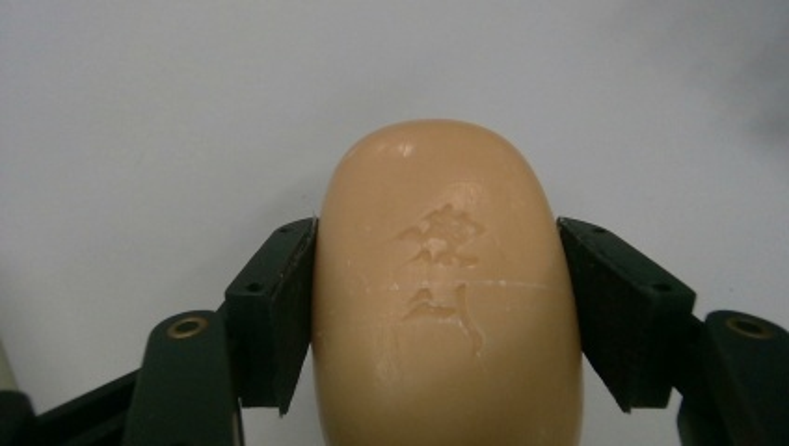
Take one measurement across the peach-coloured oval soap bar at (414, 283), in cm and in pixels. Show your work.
Physical span ~ 5.3 cm
Opposite edges: (315, 283), (570, 283)
Span in pixels = 570 - 315 = 255 px
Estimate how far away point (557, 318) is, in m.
0.08
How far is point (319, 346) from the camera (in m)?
0.08
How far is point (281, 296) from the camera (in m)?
0.07
